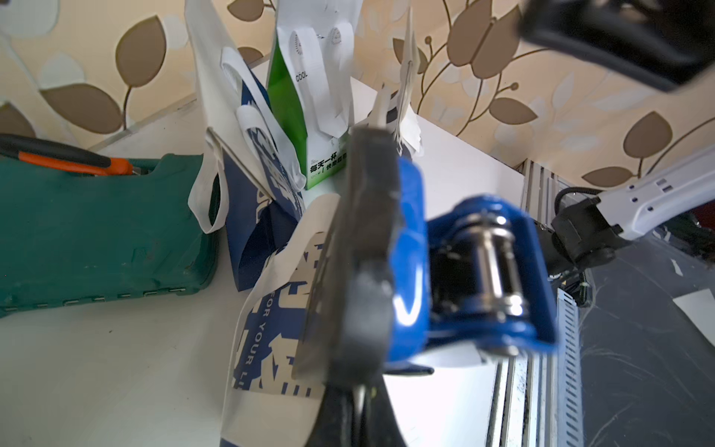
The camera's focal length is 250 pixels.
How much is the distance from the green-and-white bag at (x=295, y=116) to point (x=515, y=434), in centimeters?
51.4

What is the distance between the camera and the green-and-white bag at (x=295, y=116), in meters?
0.371

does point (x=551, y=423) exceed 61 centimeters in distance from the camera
no

